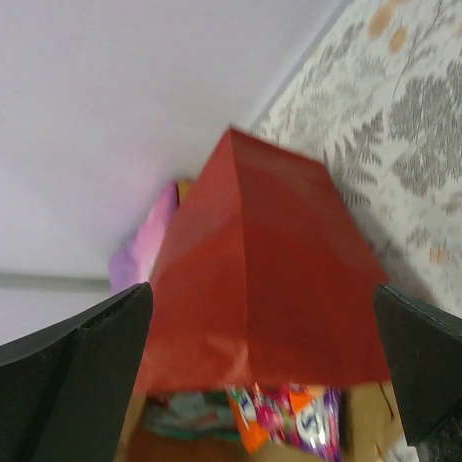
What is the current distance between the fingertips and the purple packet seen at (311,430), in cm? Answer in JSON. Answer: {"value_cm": 26}
